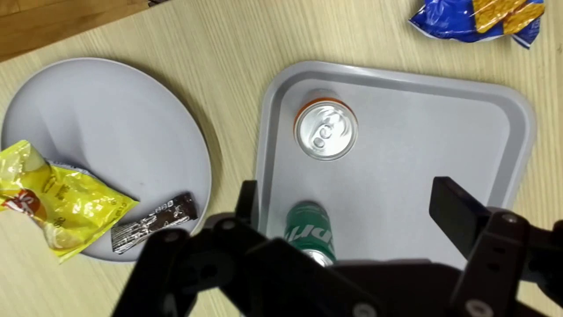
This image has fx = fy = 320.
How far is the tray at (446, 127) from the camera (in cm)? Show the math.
Physical size ≈ 30.6 cm
Edge pixels: (258, 151), (518, 185)
Apparent size = √((518 − 258)² + (185 − 151)²) = 262 px
Distance = focal length × physical size ÷ apparent size = 320 × 30.6 ÷ 262 = 37.4 cm
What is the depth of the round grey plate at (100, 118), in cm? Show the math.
Physical size ≈ 25.6 cm
Edge pixels: (27, 81), (209, 197)
Apparent size = √((209 − 27)² + (197 − 81)²) = 216 px
Distance = focal length × physical size ÷ apparent size = 320 × 25.6 ÷ 216 = 37.9 cm
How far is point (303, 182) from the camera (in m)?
0.404
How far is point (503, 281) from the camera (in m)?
0.081
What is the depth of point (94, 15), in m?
1.102
